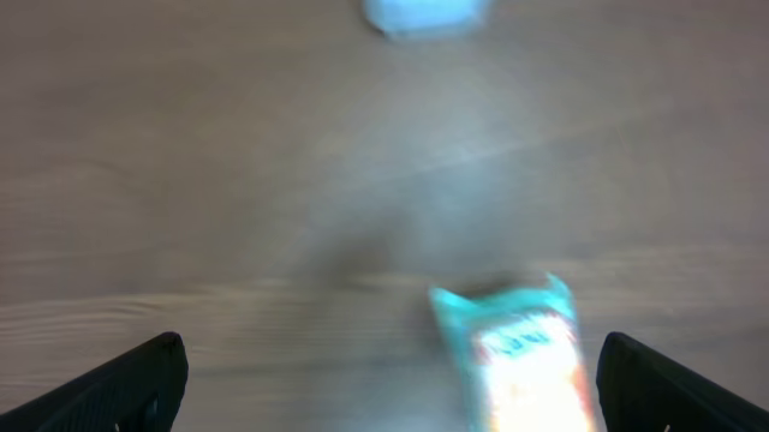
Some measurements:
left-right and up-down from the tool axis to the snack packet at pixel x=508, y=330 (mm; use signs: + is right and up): (64, -70)
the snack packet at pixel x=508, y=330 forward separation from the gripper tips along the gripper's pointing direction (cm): 8.5
